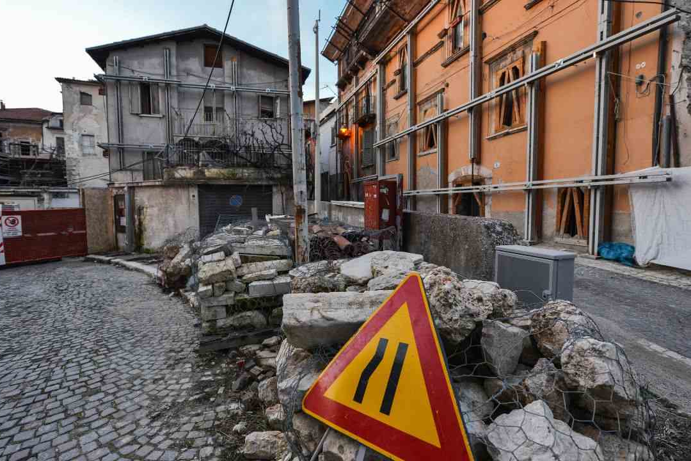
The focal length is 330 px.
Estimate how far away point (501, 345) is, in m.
2.104
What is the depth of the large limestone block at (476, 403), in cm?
197.2
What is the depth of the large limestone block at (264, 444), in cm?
248.8
